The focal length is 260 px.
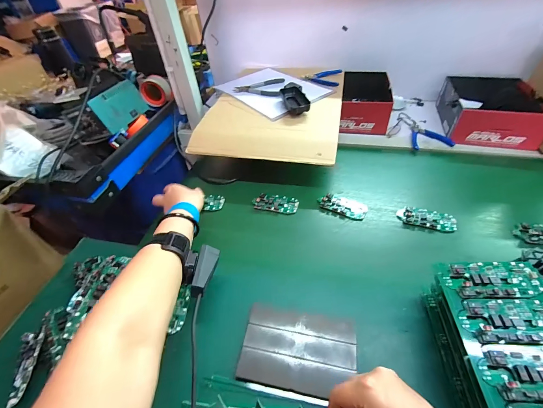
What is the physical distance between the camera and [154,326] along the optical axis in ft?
0.874

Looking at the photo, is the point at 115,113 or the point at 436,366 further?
the point at 115,113

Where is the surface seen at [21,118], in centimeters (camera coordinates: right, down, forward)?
(-59.4, -20.3, 61.4)

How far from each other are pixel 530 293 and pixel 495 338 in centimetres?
7.9

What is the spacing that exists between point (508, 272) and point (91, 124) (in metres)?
0.812

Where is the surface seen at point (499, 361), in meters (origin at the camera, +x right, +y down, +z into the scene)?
(0.224, 0.155, 0.254)

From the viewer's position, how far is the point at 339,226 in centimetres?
50.7

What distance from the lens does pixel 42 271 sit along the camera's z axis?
1.918 feet

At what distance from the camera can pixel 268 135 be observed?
580mm

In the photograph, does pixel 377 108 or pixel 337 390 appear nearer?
pixel 337 390

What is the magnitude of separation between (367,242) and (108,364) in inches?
16.08

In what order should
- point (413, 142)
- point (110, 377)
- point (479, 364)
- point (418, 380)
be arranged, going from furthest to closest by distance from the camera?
point (413, 142), point (418, 380), point (479, 364), point (110, 377)

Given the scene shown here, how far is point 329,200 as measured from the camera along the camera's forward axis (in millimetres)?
536

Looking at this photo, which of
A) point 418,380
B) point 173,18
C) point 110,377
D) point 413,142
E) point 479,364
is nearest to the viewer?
point 110,377

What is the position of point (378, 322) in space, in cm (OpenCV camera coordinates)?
(15.5, 17.1, 37.3)

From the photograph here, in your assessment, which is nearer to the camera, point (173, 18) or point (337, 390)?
point (337, 390)

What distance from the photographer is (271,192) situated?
575mm

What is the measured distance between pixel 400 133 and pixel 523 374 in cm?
57.4

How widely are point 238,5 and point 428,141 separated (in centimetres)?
68.1

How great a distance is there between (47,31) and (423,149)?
4.014 ft

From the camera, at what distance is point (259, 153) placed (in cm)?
55.8

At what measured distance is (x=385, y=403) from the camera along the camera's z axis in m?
0.228

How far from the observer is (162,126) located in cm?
71.3
